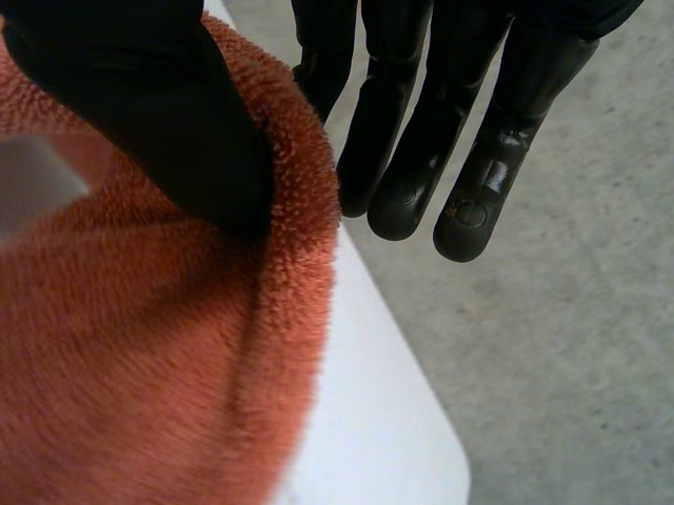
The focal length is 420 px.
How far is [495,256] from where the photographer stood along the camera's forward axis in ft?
2.012

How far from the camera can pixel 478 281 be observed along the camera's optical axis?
24.76 inches

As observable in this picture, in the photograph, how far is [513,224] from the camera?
59.6 centimetres

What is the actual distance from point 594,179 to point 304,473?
0.507m

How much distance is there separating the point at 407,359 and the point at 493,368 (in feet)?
0.436

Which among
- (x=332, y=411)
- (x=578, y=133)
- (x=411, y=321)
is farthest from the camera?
(x=411, y=321)

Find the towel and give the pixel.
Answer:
(138, 368)

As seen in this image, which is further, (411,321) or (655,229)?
(411,321)

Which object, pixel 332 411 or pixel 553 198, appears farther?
pixel 553 198

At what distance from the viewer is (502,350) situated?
0.631m

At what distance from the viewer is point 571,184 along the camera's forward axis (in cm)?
55.9

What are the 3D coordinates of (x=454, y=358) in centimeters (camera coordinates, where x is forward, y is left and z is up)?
(66.3, -19.4, -17.5)

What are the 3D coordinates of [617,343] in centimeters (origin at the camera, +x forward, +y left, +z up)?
(56.7, -39.2, -13.0)

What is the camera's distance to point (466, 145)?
60.3cm

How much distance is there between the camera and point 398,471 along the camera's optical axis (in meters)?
0.485

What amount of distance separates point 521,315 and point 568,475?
10.07 inches

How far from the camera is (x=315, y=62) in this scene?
13.4 cm

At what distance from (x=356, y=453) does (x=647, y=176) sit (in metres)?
0.494
